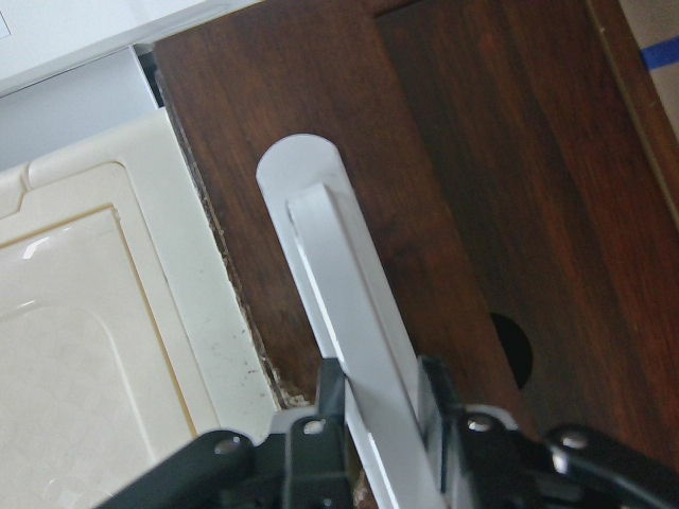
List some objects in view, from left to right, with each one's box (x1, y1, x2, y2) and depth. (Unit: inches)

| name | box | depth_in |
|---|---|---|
| cream plastic panel | [0, 110, 274, 509] | 8.7 |
| dark wooden cabinet | [155, 0, 679, 469] | 8.4 |

